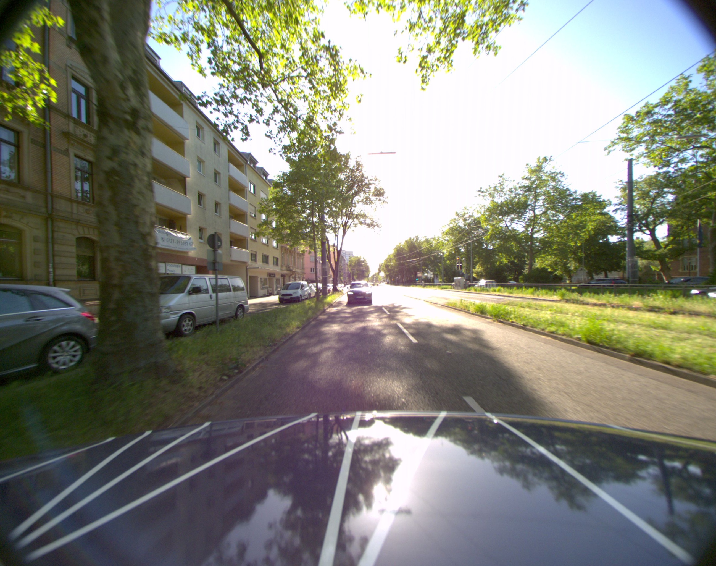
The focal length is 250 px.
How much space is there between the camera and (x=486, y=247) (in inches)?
1806

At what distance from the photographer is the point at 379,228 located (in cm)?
3380

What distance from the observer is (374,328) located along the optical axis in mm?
9100

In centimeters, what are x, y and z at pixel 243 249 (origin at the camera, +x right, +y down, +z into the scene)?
(-1297, -409, 2810)

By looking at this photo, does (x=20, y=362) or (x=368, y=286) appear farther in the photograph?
(x=368, y=286)

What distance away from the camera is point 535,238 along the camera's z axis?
113ft

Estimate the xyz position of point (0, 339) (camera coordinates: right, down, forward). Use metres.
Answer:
(-4.96, 0.74, 3.48)

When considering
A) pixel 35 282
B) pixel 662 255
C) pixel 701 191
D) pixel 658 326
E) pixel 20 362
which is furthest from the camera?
pixel 662 255

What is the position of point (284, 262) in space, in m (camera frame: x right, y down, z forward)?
(-12.39, -3.89, 41.83)

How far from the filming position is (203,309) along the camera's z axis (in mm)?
7797

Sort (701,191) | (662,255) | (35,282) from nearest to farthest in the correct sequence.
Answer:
(35,282), (701,191), (662,255)

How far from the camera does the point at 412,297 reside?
2316cm

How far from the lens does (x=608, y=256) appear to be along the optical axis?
46723mm

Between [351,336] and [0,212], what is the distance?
13.4 m

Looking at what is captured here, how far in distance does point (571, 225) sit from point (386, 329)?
127ft

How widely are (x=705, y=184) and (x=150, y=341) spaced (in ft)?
100

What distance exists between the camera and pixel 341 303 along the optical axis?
20806 mm

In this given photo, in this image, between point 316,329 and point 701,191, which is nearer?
point 316,329

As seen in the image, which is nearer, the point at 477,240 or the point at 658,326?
the point at 658,326

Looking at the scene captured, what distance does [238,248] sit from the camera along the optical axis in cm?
2808

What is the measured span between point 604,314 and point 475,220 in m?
42.6

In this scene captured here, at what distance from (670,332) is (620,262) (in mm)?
55551

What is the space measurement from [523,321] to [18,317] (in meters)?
11.2
